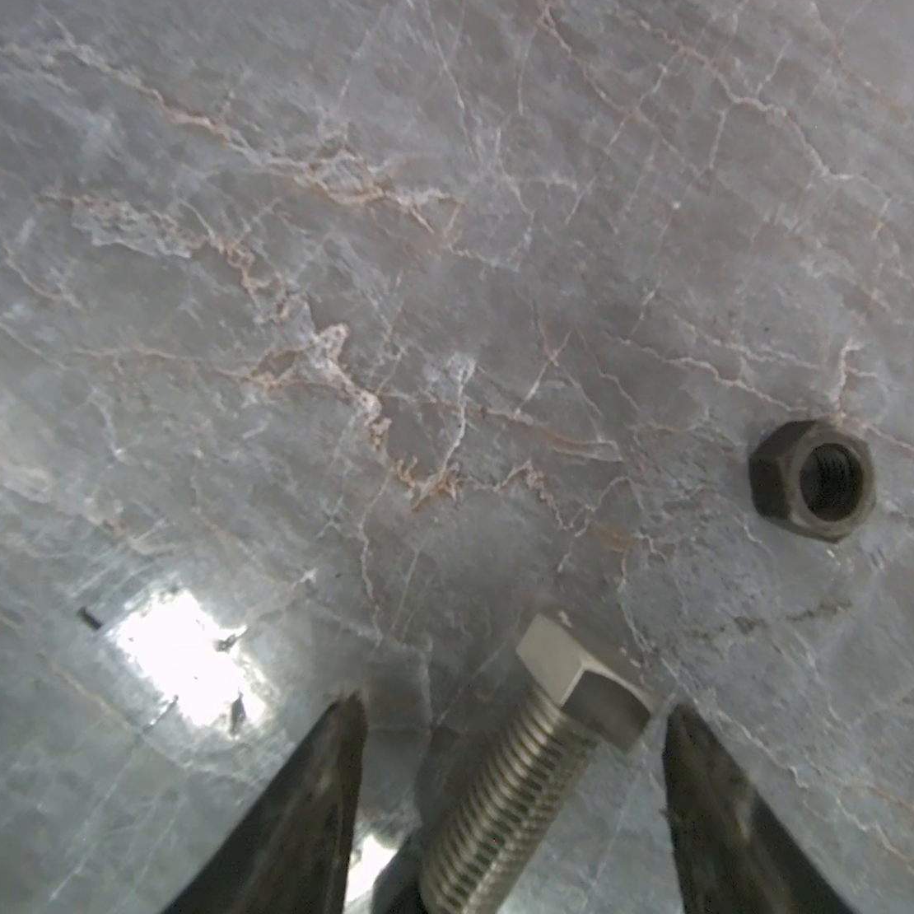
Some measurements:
is the black nut on the left or right of the robot's hand in this shot?

Right.

To reach the silver screw, which vertical direction in the picture must the black nut travel?

Down.

For the silver screw to end up at the black nut, does it shift right or left?

Right.

